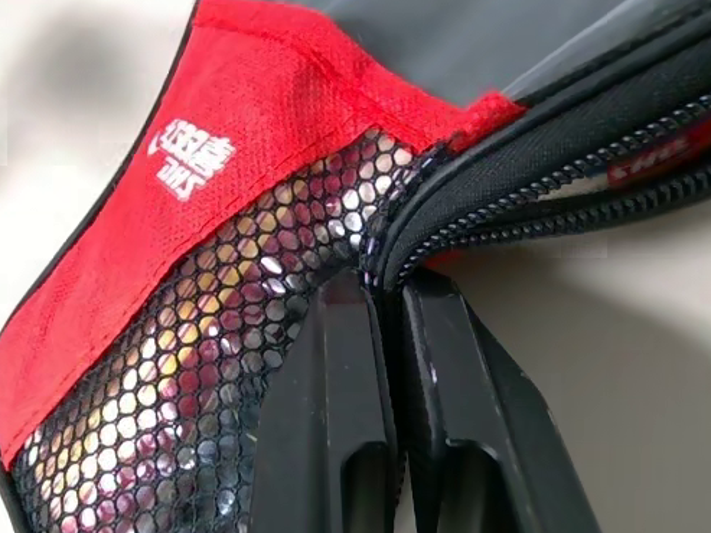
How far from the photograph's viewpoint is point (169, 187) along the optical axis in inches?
4.73

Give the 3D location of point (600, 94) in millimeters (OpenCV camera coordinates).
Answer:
(30, -21, 70)

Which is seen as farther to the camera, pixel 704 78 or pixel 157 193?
pixel 157 193

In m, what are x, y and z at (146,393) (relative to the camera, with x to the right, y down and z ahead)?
(-0.041, 0.025, 0.111)

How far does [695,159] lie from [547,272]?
30 mm

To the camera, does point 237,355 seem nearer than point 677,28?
No

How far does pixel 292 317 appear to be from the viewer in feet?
0.331

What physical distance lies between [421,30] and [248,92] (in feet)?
0.126

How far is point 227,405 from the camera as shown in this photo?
0.101 meters

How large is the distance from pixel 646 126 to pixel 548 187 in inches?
0.54

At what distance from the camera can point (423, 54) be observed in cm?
11.5

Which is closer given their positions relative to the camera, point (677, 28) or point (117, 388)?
point (677, 28)

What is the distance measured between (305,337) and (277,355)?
0.088ft

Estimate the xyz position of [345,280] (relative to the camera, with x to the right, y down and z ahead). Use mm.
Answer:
(-2, 2, 89)

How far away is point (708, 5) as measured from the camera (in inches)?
2.57

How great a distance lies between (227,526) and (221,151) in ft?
0.227

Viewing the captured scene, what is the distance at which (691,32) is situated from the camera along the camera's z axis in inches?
2.59

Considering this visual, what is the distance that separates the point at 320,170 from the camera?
106 millimetres

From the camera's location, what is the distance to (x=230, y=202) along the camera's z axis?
0.110m

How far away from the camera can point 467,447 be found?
6.3cm

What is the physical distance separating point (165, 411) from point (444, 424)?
0.064 m
